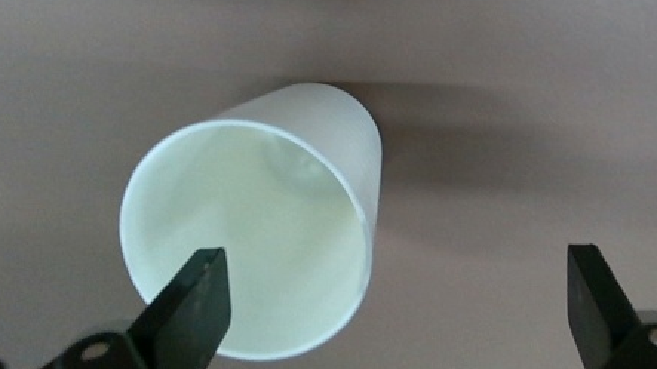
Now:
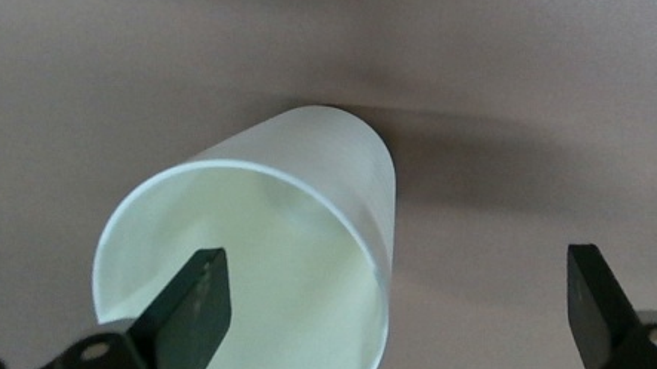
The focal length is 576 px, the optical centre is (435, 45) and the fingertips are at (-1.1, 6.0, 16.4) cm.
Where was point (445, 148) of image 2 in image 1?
[427, 118]
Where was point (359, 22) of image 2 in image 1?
[344, 8]
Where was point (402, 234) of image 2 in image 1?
[386, 191]
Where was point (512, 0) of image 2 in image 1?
out of view
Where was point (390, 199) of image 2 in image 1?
[375, 159]
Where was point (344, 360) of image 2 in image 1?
[336, 296]
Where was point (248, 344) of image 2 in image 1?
[255, 290]
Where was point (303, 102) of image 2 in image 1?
[296, 81]
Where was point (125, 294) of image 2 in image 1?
[149, 249]
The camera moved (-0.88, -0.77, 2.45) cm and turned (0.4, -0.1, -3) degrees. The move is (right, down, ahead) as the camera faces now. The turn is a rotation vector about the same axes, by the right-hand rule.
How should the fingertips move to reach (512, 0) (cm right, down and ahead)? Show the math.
In image 1: out of view, so can't triangulate
Depth by eye ≈ 20.0 cm
Right of the camera = (x - centre x) * depth / focal length = (512 - 435) * 20.0 / 576 = 2.7 cm
Down from the camera = (y - centre y) * depth / focal length = (0 - 45) * 20.0 / 576 = -1.6 cm
From the fingertips = (right, down, depth) - fingertips = (2.7, -1.6, 20.0) - (-1.1, 6.0, 16.4) = (3.8, -7.6, 3.6) cm
Between the fingers? no
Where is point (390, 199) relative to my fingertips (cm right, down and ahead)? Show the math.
In image 1: (375, 159)
Lens distortion: small
Without the rotation = (375, 159) rotated by (-0.4, 0.1, 3) degrees = (370, 160)
Disparity in y = 160 - 199 = -39 px
Pixels from centre = 160 - 45 = 115 px
Depth = (focal length * move down - pixels from centre * move ahead) / disparity = (576 * (-0.77) - 115 * 2.45) / (-39) = (-443.52 - 281.75) / (-39) = -725.27 / (-39) = 18.6 cm
Right of the camera = (x - centre x) * depth / focal length = (390 - 435) * 18.6 / 576 = -1.5 cm
Down from the camera = (y - centre y) * depth / focal length = (199 - 45) * 18.6 / 576 = 5.0 cm
From the fingertips = (right, down, depth) - fingertips = (-1.5, 5.0, 18.6) - (-1.1, 6.0, 16.4) = (-0.4, -1.0, 2.2) cm
Between the fingers? no
